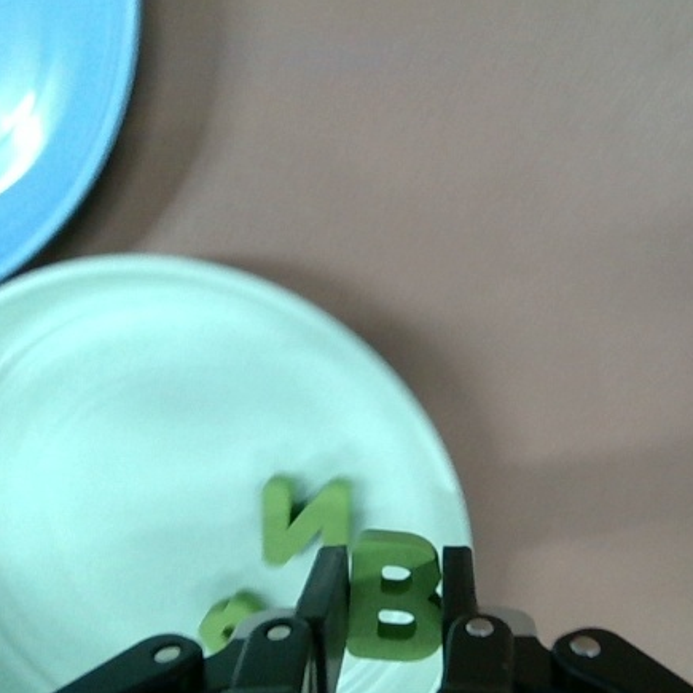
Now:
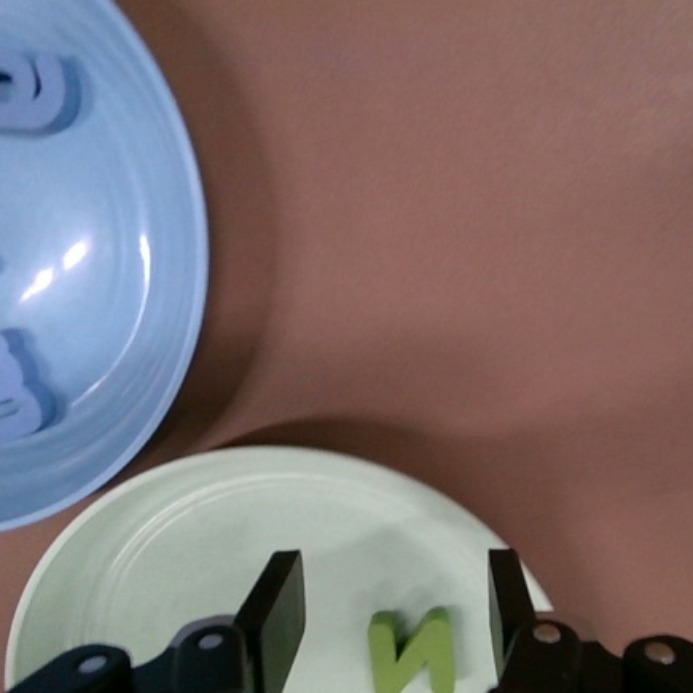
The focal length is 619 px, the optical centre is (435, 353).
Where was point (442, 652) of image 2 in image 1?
[337, 523]
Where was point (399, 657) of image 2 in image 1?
[291, 523]
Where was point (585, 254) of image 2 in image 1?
[542, 118]
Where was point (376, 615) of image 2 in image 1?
[274, 476]
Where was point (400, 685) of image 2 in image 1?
[289, 552]
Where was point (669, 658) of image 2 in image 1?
on the gripper
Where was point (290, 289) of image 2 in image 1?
[230, 112]
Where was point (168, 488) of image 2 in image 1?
[69, 301]
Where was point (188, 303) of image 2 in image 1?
[113, 94]
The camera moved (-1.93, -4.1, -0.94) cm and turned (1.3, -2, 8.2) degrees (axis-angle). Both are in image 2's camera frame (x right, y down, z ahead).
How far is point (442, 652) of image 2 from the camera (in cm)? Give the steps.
Same point in image 1: (337, 523)
Lens distortion: small
Without the rotation = (337, 523) rotated by (-1.3, 2, -8.2) degrees = (385, 548)
Disparity in y = 548 - 652 = -104 px
Pixels from centre = 548 - 353 = 195 px
Depth = (focal length * move down - pixels from centre * move ahead) / disparity = (619 * (-4.1) - 195 * (-0.94)) / (-104) = (-2537.9 - (-183.3)) / (-104) = -2354.6 / (-104) = 22.6 cm
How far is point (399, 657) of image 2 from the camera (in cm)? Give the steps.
Same point in image 1: (291, 523)
Lens distortion: small
Without the rotation = (291, 523) rotated by (-1.3, 2, -8.2) degrees = (339, 554)
Disparity in y = 554 - 657 = -103 px
Pixels from centre = 554 - 353 = 201 px
Depth = (focal length * move down - pixels from centre * move ahead) / disparity = (619 * (-4.1) - 201 * (-0.94)) / (-103) = (-2537.9 - (-188.94)) / (-103) = -2348.96 / (-103) = 22.8 cm
